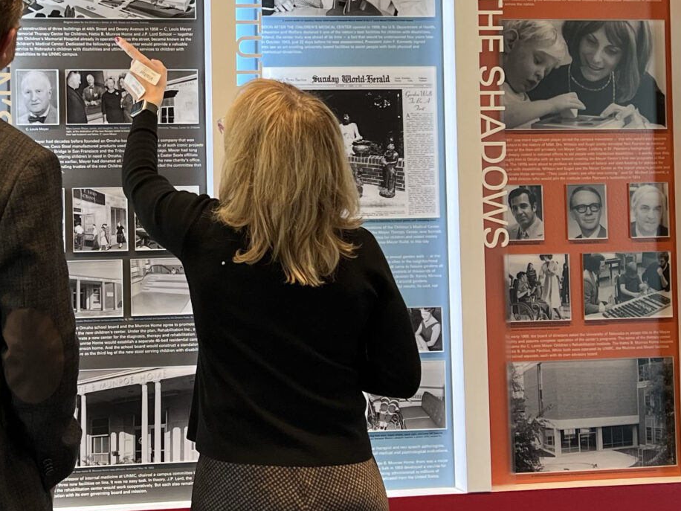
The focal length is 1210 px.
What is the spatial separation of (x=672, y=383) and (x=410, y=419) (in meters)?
0.74

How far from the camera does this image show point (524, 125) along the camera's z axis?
3.35 meters

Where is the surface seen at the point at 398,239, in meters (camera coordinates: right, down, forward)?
(0.15, -0.05, 3.28)

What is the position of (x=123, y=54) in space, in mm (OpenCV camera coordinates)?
(-545, -507, 3005)

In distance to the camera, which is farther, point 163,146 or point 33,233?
point 163,146

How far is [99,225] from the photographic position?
3041mm

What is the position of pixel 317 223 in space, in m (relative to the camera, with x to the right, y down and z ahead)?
(-0.05, -0.06, 2.33)

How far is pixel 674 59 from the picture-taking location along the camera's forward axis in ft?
11.3

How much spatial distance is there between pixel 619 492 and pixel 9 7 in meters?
2.15

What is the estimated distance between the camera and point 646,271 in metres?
3.51

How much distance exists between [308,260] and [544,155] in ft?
4.07

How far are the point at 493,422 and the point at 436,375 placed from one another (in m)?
0.20

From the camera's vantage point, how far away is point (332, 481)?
2.41m

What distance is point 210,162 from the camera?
10.1 ft

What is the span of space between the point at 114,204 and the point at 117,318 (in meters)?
0.29

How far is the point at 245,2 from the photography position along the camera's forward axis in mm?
3058

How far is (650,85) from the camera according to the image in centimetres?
346

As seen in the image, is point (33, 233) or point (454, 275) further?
point (454, 275)

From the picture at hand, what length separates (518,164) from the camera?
3356 mm

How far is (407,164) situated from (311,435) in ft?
3.50
